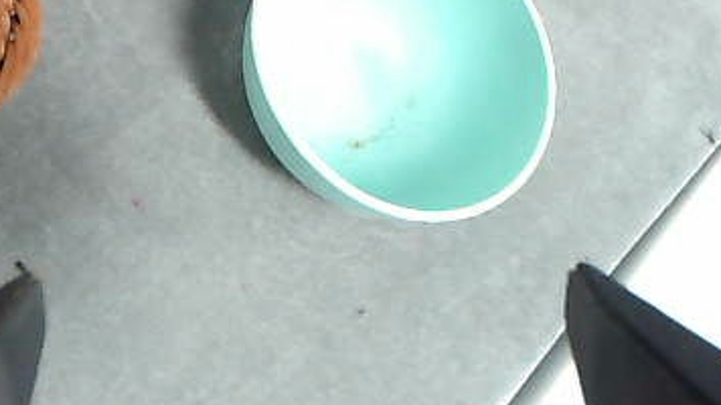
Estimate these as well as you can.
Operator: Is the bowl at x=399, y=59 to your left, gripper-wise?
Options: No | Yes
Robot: No
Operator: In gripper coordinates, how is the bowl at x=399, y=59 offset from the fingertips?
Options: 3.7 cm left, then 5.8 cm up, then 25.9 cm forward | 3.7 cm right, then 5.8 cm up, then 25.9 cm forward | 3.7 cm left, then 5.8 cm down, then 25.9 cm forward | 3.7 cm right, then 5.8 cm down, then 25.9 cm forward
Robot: 3.7 cm right, then 5.8 cm down, then 25.9 cm forward
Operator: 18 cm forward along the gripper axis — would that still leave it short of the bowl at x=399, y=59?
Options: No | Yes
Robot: Yes
